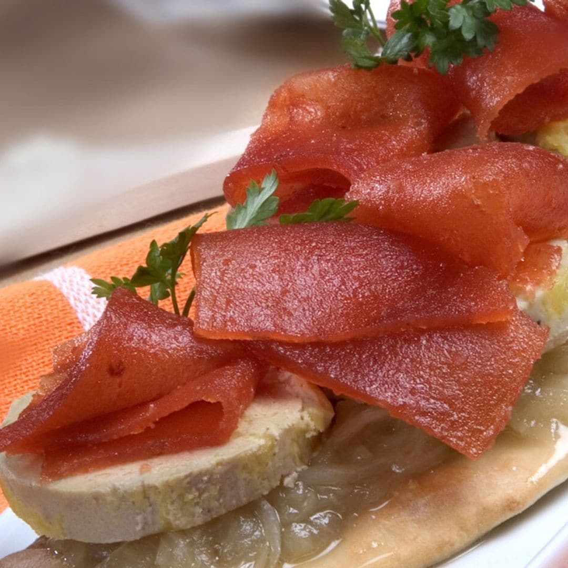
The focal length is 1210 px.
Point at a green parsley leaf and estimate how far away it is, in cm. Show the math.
Position in the image: (156, 270)
Edges: (98, 297), (211, 214)
Size in the image = √((211 - 98)² + (297 - 214)²) = 140 px
Actual size ≈ 2.5 cm
Distance from the camera = focal length × actual size / size in the image = 1210 × 2.5 / 140 = 21.6 cm
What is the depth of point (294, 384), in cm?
20.6
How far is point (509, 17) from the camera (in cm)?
25.0
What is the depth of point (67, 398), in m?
0.195
